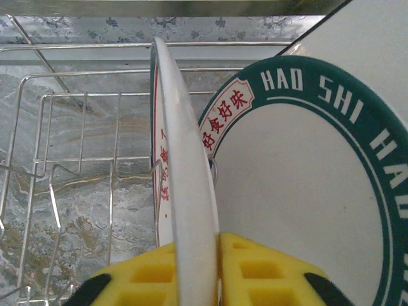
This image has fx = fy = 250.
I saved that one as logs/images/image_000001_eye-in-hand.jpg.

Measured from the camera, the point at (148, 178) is 24.0cm away.
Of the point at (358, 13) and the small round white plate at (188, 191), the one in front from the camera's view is the small round white plate at (188, 191).
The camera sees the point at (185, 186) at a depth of 6.7cm.
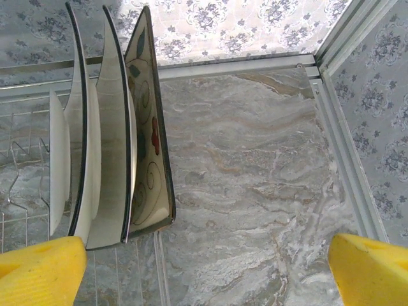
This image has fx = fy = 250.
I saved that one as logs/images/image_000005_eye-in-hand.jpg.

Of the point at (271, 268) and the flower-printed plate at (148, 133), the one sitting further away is the point at (271, 268).
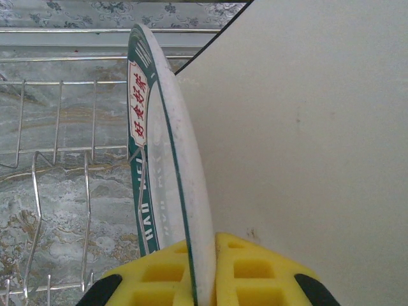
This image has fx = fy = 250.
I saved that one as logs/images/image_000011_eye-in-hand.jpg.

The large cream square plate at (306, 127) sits 10.2cm from the camera.
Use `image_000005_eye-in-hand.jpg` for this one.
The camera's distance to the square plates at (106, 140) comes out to 22.2cm.
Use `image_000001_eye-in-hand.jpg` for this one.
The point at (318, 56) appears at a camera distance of 13.7cm.
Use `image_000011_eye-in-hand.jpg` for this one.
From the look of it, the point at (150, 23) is 27.3cm from the camera.
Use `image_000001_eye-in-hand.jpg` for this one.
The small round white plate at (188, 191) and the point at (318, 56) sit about 11.6cm from each other.
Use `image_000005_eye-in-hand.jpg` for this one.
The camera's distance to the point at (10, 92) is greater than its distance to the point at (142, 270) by 7.4cm.
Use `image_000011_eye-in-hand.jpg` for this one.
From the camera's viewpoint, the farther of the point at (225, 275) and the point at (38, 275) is the point at (38, 275).
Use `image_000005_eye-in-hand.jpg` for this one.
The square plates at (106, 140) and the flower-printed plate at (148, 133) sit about 4.4cm from each other.
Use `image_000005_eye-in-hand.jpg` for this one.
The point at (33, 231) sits 37.2cm from the camera.
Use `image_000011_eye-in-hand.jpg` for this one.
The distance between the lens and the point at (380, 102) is 7.7cm.
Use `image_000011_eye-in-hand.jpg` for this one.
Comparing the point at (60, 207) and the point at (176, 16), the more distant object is the point at (176, 16).
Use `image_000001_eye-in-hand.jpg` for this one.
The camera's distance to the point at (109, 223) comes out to 22.7cm.
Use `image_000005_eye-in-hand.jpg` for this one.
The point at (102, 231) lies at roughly 18.9cm from the camera.
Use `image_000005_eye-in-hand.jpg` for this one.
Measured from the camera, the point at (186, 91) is 45.8cm away.
